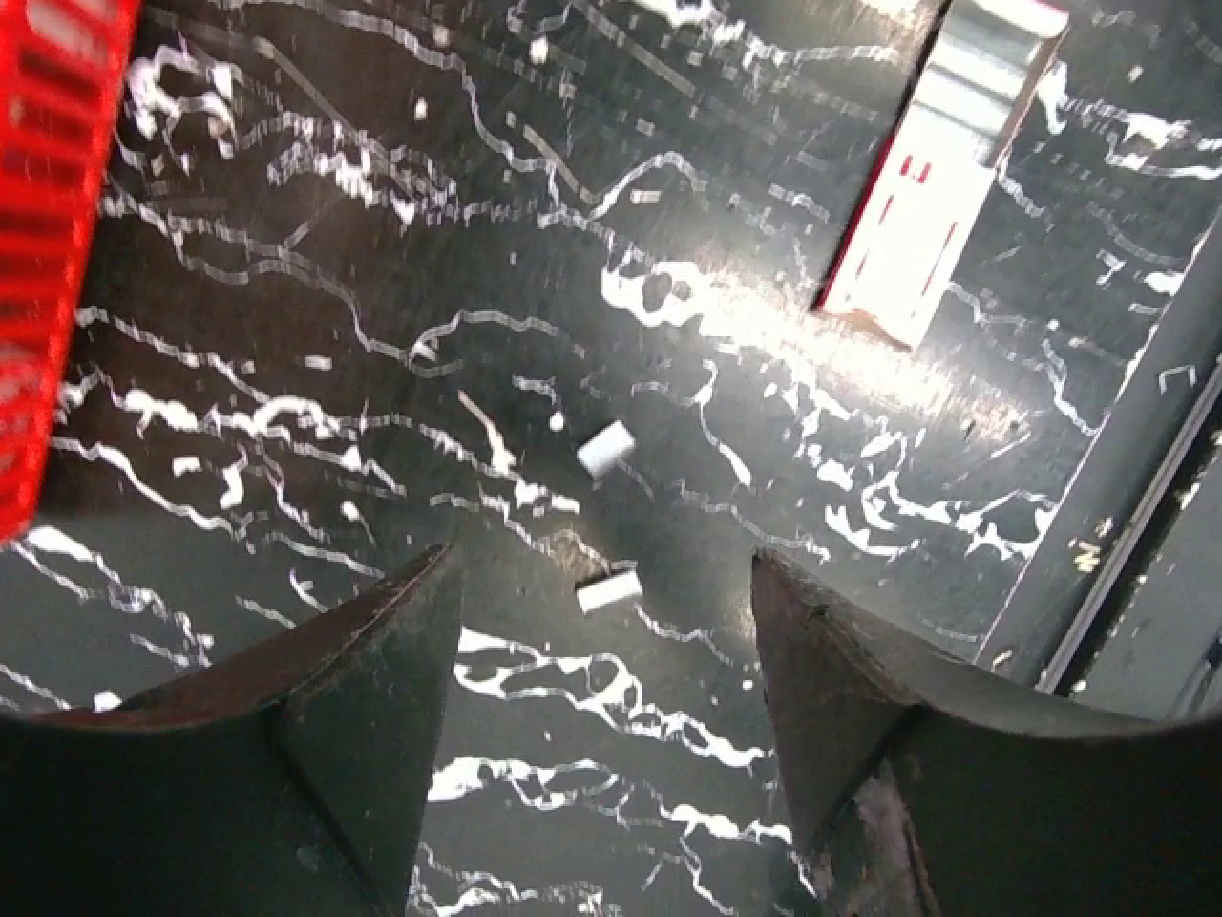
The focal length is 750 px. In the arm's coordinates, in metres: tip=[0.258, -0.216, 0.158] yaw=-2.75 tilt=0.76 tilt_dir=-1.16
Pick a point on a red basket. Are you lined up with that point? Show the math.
Red basket: at (65, 48)
Going straight down, the gripper lands at: (613, 474)
Error right in the picture ≈ -0.175 m
Error up in the picture ≈ 0.138 m
Picture right, in the arm's axes = (cos(yaw), sin(yaw)) = (cos(-2.75), sin(-2.75)) = (-0.924, -0.382)
Picture up, in the arm's axes = (-sin(yaw), cos(yaw)) = (0.382, -0.924)
Move = error right * picture right + error up * picture up = -0.175 * (-0.924, -0.382) + 0.138 * (0.382, -0.924) = (0.214, -0.061) m
New position = tip + move = (0.258, -0.216) + (0.214, -0.061) = (0.472, -0.277) m
Distance to move = sqrt(0.214^2 + (-0.061)^2) = 0.223 m
Lined up (within 0.02 m)? 0.223 >= 0.02, so no
